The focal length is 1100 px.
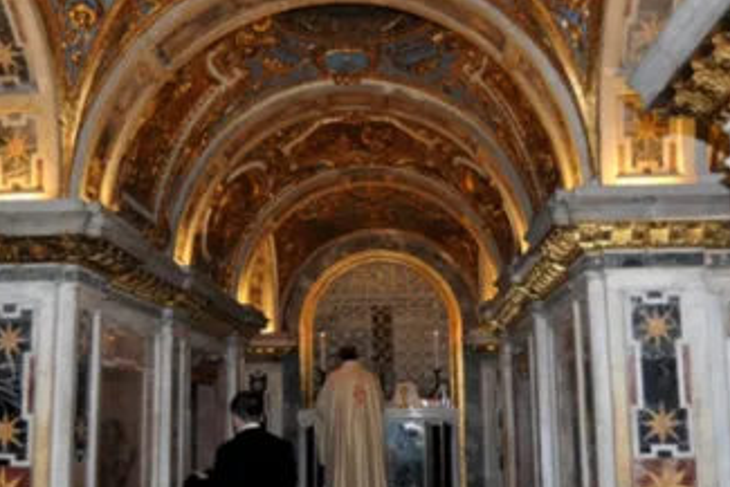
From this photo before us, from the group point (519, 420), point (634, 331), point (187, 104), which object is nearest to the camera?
point (634, 331)

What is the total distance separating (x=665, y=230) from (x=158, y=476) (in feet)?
19.2

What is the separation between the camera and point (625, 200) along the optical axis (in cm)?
796

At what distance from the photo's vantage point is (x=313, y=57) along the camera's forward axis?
11162mm

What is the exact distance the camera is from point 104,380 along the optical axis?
9374 millimetres

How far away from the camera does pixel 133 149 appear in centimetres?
964

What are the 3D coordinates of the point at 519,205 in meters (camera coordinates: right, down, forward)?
(1.62, -0.40, 11.46)

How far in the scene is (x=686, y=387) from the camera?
25.8 ft

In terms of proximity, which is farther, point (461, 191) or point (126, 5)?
point (461, 191)

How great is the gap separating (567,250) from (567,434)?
2109mm

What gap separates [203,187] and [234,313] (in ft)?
9.99

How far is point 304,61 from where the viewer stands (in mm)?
11239

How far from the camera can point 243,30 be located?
10040 mm

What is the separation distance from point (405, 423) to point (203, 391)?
20.9 ft

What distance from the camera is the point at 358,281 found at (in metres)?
21.2

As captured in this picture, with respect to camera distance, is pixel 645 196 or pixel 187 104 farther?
pixel 187 104

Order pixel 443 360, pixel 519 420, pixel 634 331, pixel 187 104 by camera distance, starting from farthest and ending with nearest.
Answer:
pixel 443 360, pixel 519 420, pixel 187 104, pixel 634 331

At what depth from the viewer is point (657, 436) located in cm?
778

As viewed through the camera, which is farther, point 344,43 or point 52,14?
point 344,43

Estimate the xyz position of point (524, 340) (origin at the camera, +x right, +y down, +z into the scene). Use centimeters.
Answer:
(182, 110, 1252)

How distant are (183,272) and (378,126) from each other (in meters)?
3.62

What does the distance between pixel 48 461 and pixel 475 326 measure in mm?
12694

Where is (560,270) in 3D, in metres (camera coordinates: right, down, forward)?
(1.63, 0.23, 9.17)
